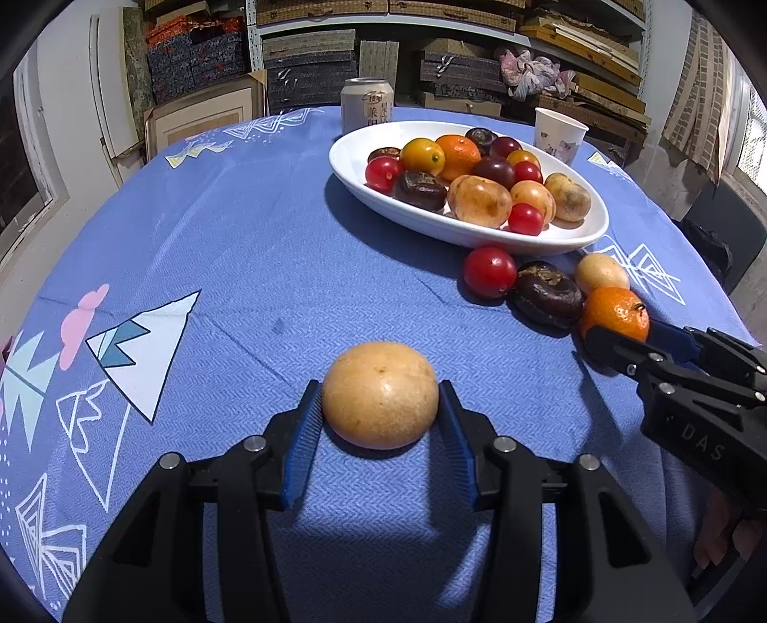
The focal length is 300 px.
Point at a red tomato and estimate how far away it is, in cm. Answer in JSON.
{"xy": [489, 272], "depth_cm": 14.8}
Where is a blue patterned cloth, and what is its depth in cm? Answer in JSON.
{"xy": [240, 216], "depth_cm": 22.1}
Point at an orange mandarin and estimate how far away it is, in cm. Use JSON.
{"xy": [615, 313], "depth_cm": 11.9}
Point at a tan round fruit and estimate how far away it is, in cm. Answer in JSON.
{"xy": [380, 394], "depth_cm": 9.9}
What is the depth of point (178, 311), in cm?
15.6
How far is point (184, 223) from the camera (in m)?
0.221
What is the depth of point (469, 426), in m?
0.087
